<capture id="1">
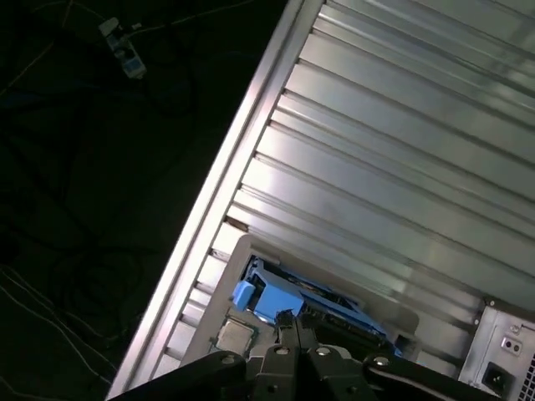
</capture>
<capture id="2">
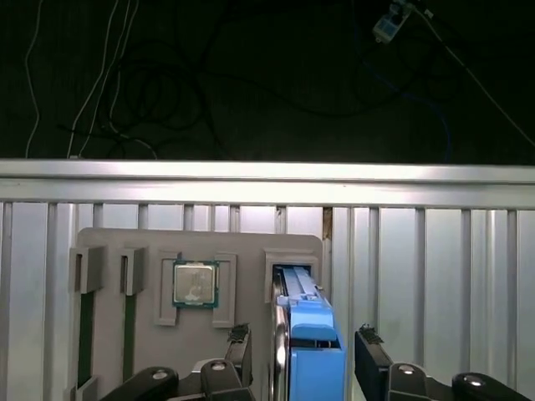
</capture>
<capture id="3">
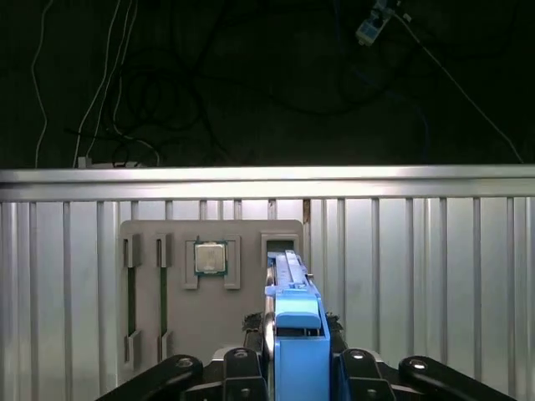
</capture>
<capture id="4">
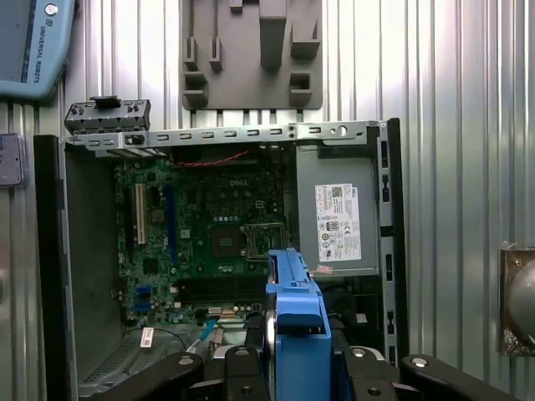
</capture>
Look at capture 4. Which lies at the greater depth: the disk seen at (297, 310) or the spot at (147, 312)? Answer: The spot at (147, 312).
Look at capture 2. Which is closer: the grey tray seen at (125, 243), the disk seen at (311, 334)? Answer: The disk.
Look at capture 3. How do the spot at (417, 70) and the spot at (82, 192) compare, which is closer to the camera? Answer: The spot at (82, 192).
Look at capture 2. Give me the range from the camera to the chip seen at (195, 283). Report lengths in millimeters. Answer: Approximately 262 millimeters.
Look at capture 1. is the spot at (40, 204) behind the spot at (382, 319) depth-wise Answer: Yes.
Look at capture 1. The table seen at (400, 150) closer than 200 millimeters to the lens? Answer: No.
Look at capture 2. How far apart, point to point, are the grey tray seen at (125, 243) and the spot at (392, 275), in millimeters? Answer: Approximately 226 millimeters.
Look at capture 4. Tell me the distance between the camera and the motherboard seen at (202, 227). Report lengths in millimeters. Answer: Approximately 473 millimeters.
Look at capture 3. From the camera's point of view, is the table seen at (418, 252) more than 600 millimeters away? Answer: No.
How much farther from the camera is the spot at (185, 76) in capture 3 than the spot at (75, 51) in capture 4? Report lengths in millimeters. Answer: 712 millimeters.
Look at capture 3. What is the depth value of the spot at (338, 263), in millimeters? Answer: Approximately 380 millimeters.
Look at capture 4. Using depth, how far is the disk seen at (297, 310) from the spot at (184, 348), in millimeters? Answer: Approximately 370 millimeters.
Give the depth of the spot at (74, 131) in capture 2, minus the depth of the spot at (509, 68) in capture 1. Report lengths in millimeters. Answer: 759 millimeters.
